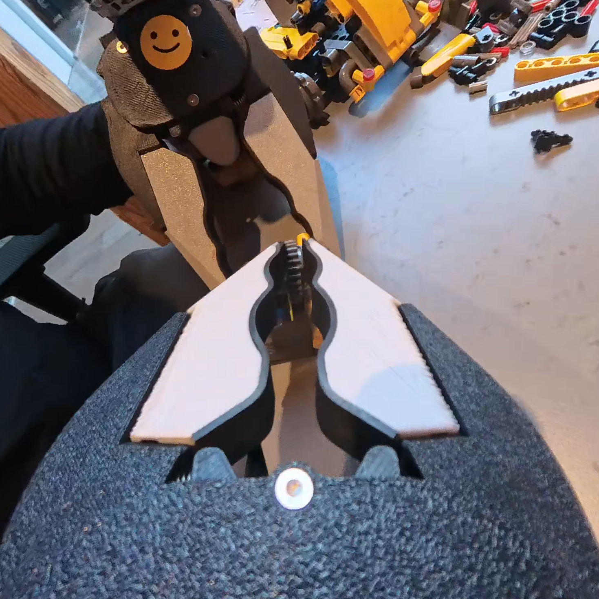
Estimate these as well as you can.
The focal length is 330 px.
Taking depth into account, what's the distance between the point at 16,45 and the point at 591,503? Around 129.5cm
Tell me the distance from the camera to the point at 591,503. Around 11.3cm
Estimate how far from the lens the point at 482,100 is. Around 19.4cm
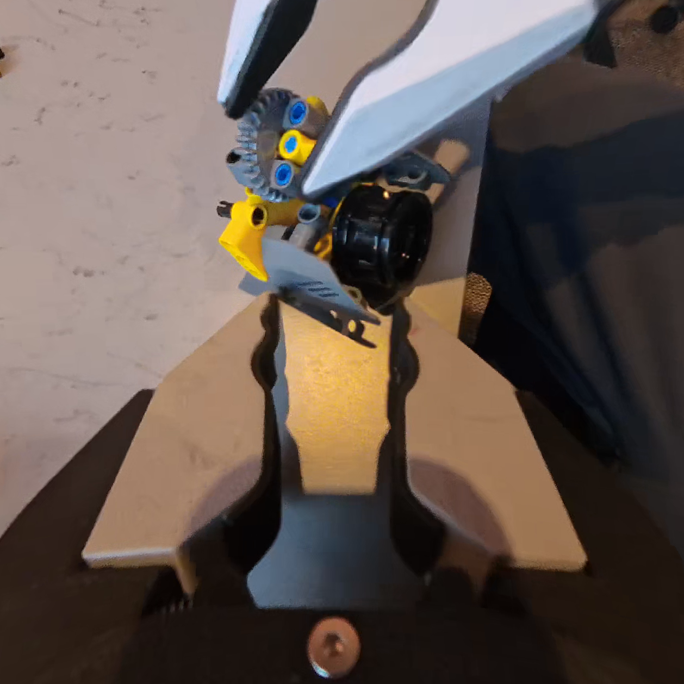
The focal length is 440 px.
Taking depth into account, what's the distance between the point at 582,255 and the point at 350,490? Around 21.9cm
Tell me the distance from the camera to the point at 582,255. Around 27.0cm
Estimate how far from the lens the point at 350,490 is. Around 14.1cm
